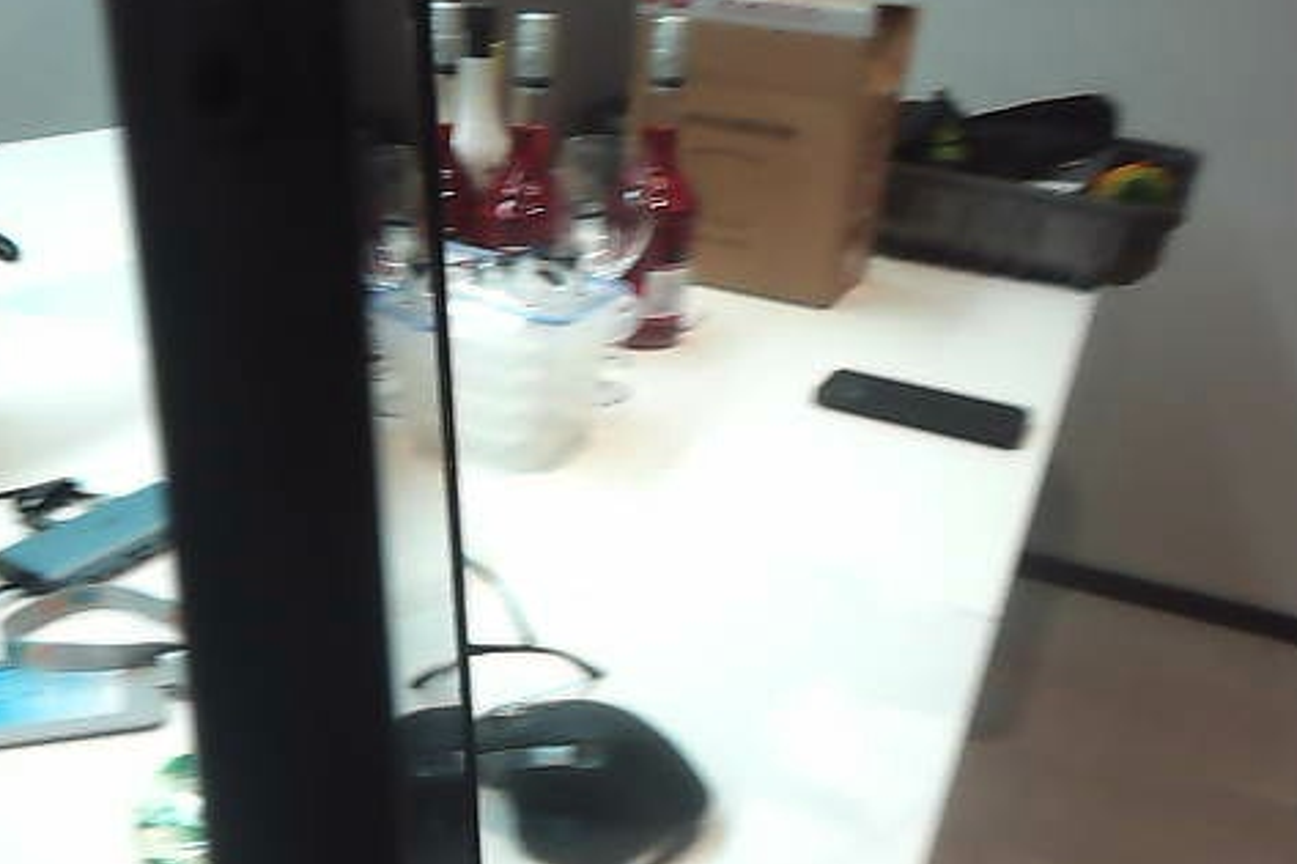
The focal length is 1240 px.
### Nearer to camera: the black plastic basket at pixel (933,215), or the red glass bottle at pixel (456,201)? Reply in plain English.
The nearer one is the red glass bottle.

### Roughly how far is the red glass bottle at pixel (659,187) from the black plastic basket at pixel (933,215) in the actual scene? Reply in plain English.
Just about 55.0 cm.

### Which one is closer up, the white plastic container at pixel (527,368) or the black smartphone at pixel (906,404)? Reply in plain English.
The white plastic container, by the look of it.

